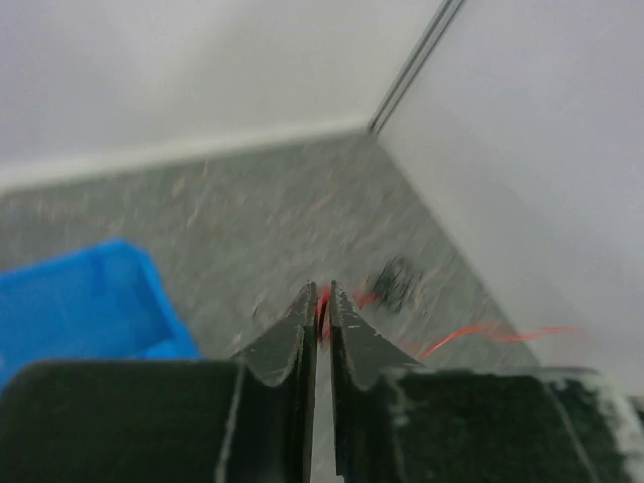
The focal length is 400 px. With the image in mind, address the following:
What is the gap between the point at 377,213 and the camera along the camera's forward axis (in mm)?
813

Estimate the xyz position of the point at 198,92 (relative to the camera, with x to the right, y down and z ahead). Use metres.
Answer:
(-0.207, -0.241, 0.628)

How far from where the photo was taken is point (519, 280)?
806 millimetres

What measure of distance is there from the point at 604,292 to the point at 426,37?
0.59m

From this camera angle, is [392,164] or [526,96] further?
[392,164]

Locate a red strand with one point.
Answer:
(483, 332)

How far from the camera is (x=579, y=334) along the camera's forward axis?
2.432 ft

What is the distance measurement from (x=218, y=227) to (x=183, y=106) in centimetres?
20.5

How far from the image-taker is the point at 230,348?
1.838 ft

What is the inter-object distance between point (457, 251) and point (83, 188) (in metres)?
0.70

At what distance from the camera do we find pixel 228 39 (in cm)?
57.8

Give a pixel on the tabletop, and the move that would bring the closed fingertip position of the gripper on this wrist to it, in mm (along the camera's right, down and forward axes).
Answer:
[201,221], offset (-206, -53, 499)

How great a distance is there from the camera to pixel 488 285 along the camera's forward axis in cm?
82.5

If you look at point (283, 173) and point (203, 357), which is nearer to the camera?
point (203, 357)

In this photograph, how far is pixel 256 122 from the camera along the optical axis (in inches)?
29.85

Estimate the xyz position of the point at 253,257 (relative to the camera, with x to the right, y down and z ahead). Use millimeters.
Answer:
(-124, 24, 650)

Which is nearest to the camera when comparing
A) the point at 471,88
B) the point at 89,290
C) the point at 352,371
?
the point at 352,371

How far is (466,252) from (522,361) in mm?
243

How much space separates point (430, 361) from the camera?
2.209 feet
